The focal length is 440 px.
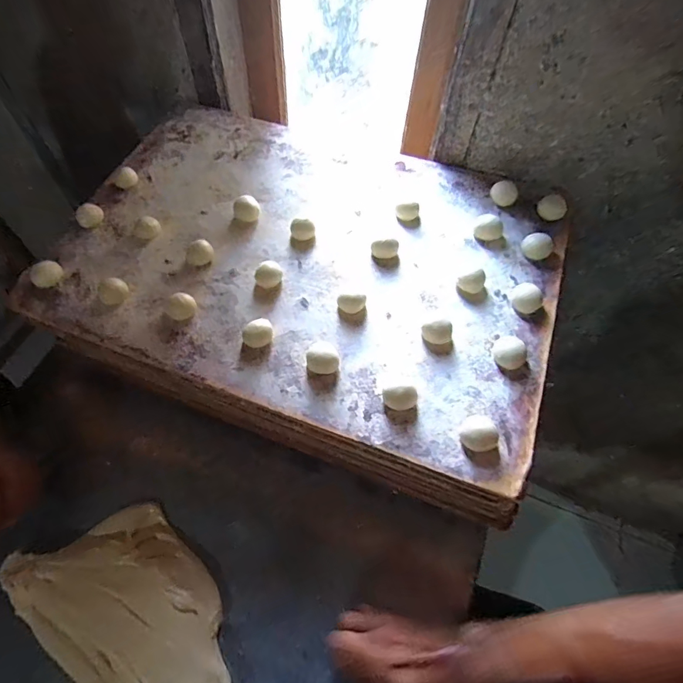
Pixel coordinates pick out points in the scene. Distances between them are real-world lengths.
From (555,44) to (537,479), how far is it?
1258 mm

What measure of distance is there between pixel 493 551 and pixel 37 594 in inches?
54.40

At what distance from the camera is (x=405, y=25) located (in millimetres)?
612

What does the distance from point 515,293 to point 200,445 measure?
0.421 metres

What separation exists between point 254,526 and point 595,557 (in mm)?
1287

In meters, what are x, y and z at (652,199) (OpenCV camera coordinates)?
(0.407, -0.186, 0.596)

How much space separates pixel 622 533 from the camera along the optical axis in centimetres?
132.3

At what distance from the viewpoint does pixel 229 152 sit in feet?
2.100

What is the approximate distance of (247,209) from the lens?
567 mm

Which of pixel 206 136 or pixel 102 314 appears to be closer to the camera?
pixel 102 314

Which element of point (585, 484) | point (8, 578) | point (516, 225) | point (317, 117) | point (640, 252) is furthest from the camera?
point (585, 484)

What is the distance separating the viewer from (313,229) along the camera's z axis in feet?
1.833

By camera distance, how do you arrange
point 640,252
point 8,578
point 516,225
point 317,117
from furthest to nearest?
point 317,117
point 640,252
point 516,225
point 8,578

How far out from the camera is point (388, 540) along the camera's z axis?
53.9cm

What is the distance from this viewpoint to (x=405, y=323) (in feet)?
1.637

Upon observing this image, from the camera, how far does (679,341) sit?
0.850m

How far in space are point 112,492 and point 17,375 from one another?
0.695ft

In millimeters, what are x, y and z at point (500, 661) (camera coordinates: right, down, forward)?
(138, 280, 384)

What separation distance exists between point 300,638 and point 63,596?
0.249 meters

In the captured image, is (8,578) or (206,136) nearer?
(8,578)

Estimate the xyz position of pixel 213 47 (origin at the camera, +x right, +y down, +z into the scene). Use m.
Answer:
(-0.191, -0.437, 0.643)

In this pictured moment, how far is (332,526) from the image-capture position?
0.530 m

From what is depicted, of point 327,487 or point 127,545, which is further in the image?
point 327,487
